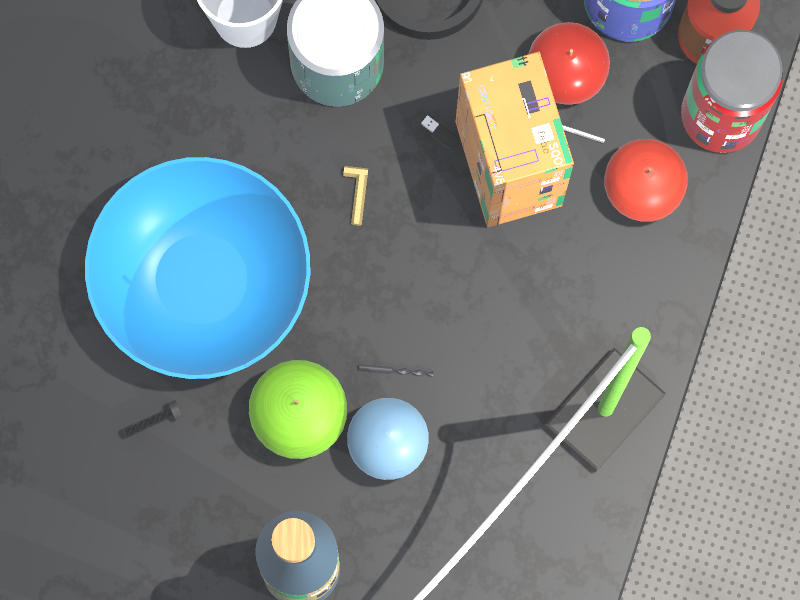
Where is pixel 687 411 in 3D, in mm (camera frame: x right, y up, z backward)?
(309, -120, -3495)

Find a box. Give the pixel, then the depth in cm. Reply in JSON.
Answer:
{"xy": [513, 139], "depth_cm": 240.6}

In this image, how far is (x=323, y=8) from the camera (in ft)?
8.12

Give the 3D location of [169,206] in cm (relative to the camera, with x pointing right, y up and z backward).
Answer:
(-18.0, 7.3, -254.4)

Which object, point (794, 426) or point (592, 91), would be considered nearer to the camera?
point (592, 91)

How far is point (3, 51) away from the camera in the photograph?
2.58 m

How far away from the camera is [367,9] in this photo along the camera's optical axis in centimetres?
247.6

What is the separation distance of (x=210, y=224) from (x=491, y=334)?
237mm

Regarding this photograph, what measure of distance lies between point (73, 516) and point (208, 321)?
0.18 metres

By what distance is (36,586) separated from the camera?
251.1cm

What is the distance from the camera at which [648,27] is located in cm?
254.4

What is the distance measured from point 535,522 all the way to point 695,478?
98.5cm

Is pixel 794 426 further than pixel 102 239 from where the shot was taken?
Yes

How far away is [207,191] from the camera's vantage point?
8.336 ft

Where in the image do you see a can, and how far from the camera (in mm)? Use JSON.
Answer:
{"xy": [336, 49], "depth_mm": 2471}

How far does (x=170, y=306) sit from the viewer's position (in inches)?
100.16

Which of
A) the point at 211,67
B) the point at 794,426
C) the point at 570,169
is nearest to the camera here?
the point at 570,169

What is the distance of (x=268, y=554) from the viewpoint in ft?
7.71

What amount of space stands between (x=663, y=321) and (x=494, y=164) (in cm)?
23.1
